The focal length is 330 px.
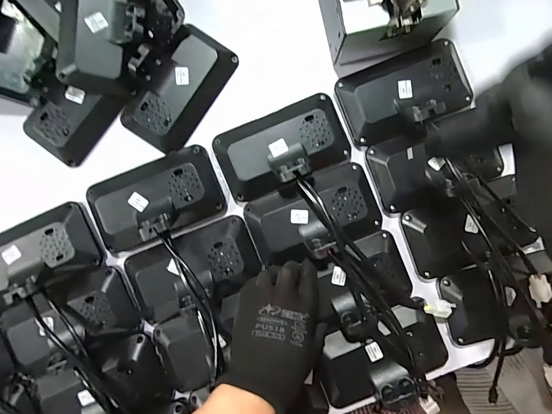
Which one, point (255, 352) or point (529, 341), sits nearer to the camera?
point (255, 352)

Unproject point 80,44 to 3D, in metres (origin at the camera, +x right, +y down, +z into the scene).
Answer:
(-0.224, -0.187, 0.388)

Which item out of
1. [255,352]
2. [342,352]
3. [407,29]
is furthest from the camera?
[342,352]

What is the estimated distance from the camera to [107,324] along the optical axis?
409 millimetres

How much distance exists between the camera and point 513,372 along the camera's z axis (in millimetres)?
728

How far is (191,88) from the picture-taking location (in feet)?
1.377

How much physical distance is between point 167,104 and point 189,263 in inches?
7.78

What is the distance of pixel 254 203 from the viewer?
42.0 cm

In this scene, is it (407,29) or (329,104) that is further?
(329,104)

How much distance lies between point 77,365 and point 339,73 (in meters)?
0.476

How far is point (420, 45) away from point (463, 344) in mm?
382

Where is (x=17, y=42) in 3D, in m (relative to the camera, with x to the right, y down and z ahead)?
(-0.331, -0.212, 0.435)

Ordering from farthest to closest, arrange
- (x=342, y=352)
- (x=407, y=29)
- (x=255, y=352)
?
(x=342, y=352), (x=407, y=29), (x=255, y=352)

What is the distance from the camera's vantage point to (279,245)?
40.2 cm

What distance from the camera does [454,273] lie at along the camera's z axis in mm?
403

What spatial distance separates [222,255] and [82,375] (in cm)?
21.3

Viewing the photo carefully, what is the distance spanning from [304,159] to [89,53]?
27.8 centimetres

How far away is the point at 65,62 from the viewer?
39.4 cm

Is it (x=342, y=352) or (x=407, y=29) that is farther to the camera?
(x=342, y=352)

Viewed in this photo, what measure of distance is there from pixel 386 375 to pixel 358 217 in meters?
0.191

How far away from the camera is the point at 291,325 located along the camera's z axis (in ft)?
1.090

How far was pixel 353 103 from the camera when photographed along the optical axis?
1.346 ft

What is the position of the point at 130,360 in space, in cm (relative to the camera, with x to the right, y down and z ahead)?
(-17.6, 18.7, 40.9)
